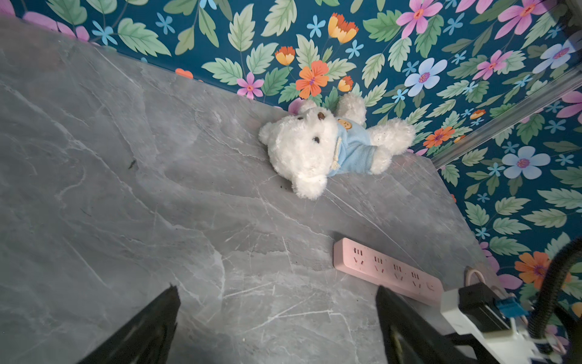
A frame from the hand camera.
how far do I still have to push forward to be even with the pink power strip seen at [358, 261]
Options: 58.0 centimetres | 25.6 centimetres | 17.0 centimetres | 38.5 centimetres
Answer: 17.0 centimetres
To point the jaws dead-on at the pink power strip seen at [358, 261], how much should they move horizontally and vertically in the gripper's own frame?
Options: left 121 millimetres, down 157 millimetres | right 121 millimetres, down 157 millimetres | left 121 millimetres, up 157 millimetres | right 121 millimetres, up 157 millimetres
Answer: right 121 millimetres, down 157 millimetres
